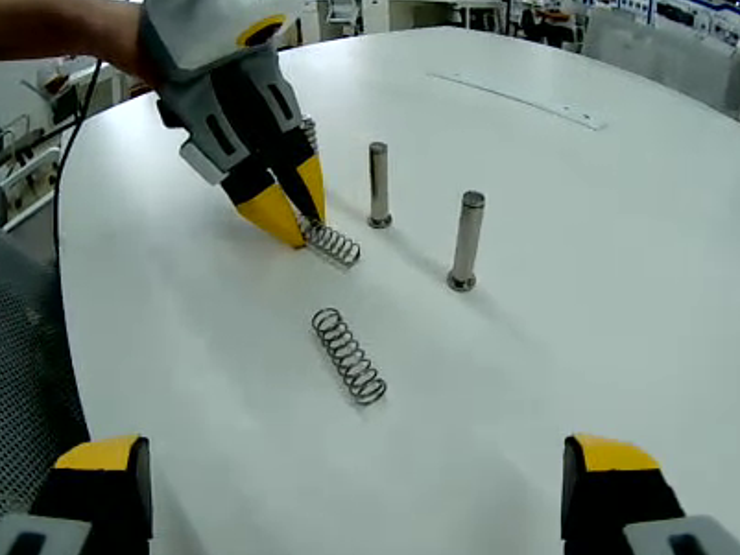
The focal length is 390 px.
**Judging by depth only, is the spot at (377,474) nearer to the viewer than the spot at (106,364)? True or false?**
True

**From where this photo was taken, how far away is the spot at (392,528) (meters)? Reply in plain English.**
The depth is 0.127 meters.

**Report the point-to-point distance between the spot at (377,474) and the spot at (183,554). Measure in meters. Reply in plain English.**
Looks like 0.088 meters.

